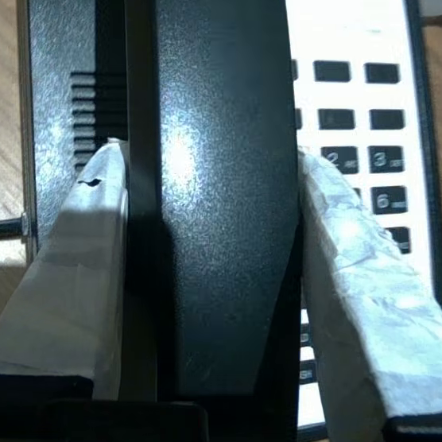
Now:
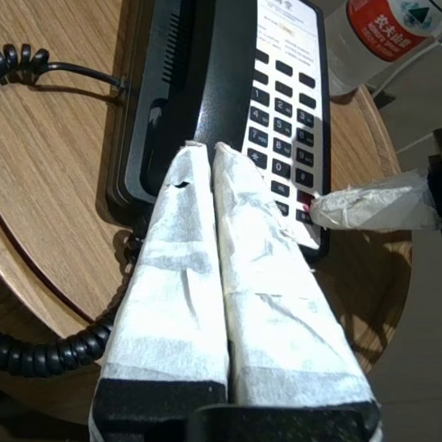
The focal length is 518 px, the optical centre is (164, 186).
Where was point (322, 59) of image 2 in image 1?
[410, 2]
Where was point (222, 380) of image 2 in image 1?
on the gripper
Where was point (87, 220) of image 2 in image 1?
out of view
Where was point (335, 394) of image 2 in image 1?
on the gripper
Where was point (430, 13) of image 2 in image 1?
out of view
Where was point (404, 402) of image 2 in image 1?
out of view
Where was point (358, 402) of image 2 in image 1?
on the gripper
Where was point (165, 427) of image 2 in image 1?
on the gripper
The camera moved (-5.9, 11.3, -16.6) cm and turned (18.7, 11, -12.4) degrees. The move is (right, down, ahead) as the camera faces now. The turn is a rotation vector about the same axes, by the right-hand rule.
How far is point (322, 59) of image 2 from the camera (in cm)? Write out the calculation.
Match in image 1: (410, 2)
Lens distortion: small
Without the rotation = (410, 2) rotated by (-18.7, -11, 12.4) degrees = (302, 224)
Disparity in y = 224 - 59 = 165 px
Pixels from centre = 224 - 186 = 38 px
Depth = (focal length · move down - pixels from centre · move ahead) / disparity = (518 · 11.3 - 38 · (-16.6)) / 165 = (5853.4 - (-630.8)) / 165 = 6484.2 / 165 = 39.3 cm
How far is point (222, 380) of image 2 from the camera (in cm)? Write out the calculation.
Match in image 1: it moves with the camera, so can't triangulate
Depth ≈ 7.2 cm
